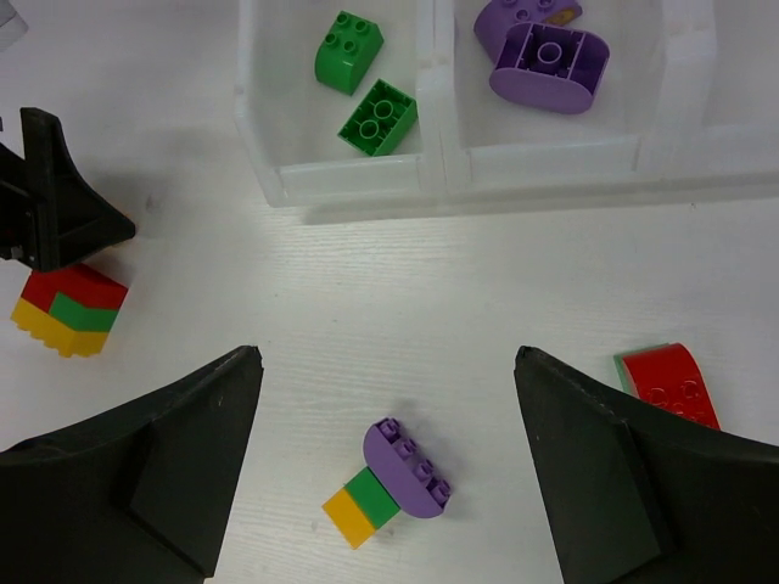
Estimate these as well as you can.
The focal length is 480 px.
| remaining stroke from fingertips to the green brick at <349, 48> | 25.9 cm |
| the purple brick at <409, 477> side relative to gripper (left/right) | right |
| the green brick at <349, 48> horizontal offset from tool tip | 2.6 cm to the left |
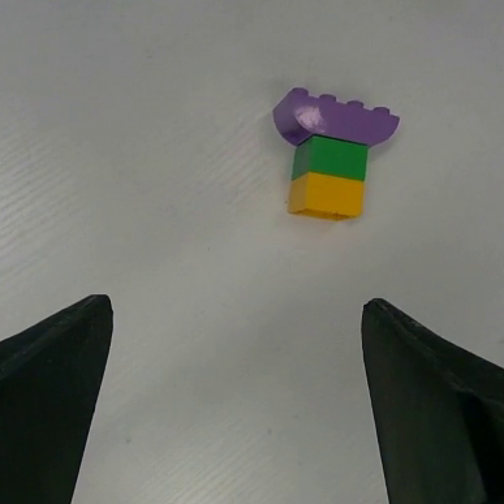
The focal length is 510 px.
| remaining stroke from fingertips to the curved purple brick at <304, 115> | 13.7 cm |
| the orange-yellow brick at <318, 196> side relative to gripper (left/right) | right |
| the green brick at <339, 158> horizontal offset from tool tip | 5.0 cm to the right |
